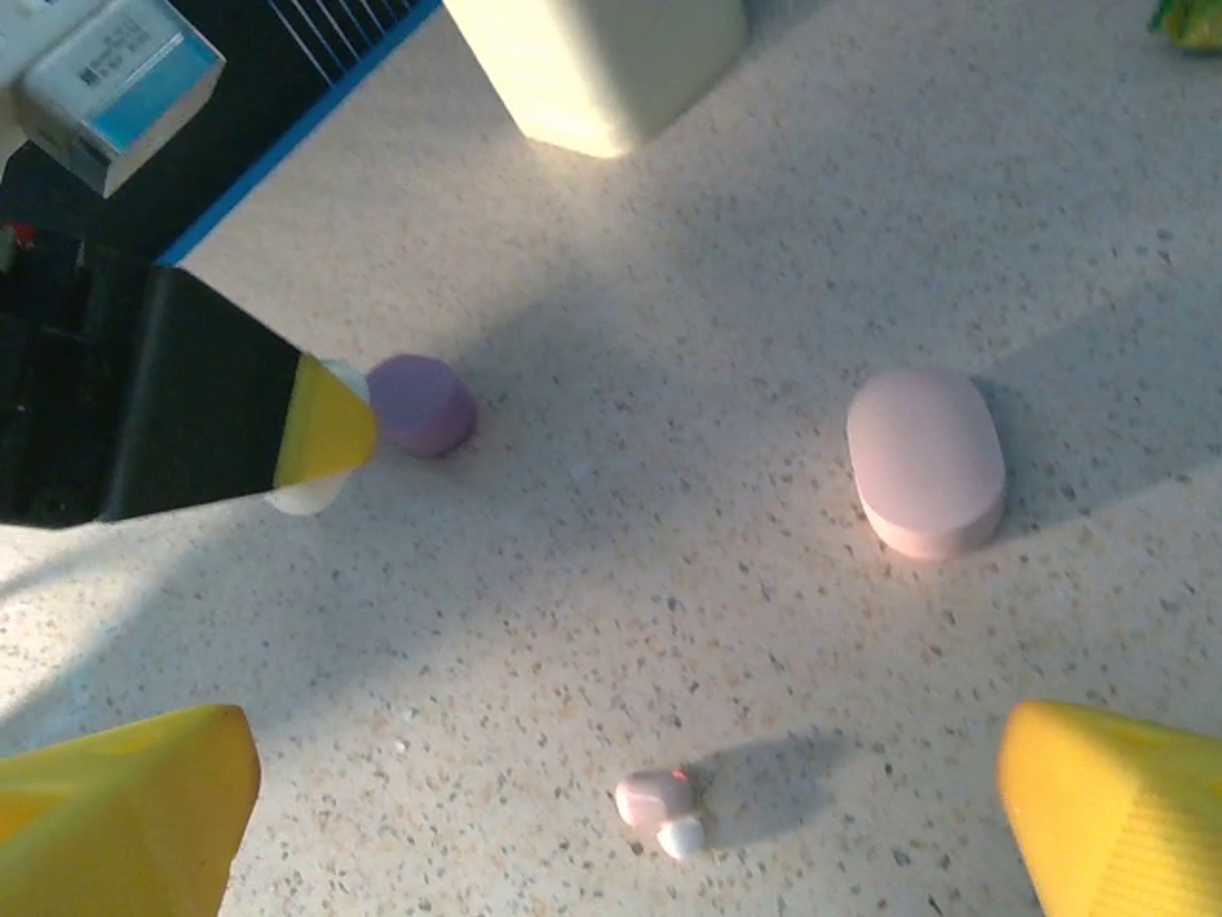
**Can you measure the pink case at column 927, row 461 to the pink earbud at column 659, row 805?
(A) 121 millimetres
(B) 172 millimetres**
(A)

**I'd like the real length of the pink case at column 927, row 461, please.
(A) 239 millimetres
(B) 58 millimetres
(C) 484 millimetres
(D) 118 millimetres**
(B)

